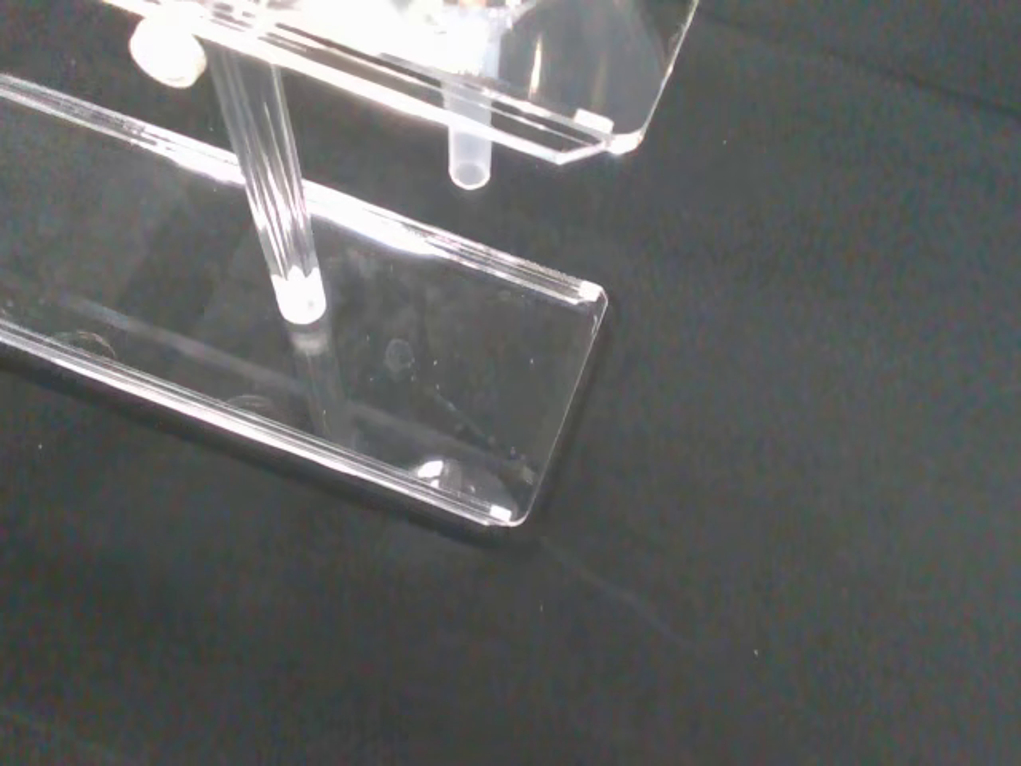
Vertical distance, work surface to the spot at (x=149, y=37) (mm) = 158
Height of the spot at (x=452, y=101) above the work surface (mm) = 179
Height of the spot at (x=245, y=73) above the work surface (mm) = 127
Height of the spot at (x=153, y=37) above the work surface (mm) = 158
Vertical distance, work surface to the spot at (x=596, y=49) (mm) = 185
